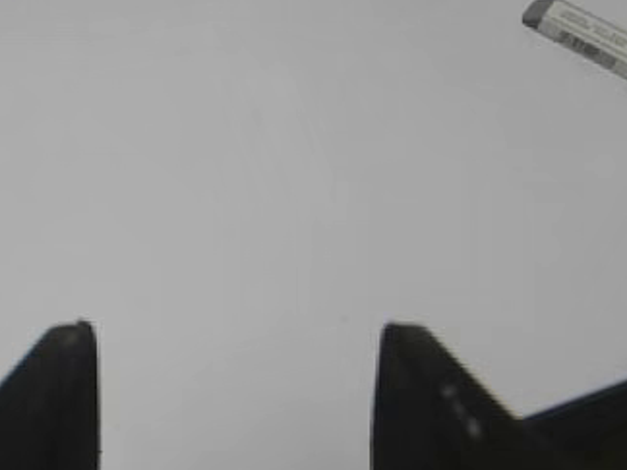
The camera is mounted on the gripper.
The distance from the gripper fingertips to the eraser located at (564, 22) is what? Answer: about 13.5 in
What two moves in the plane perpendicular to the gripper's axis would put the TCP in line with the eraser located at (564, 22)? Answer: 5.8 in right; 1.2 in down
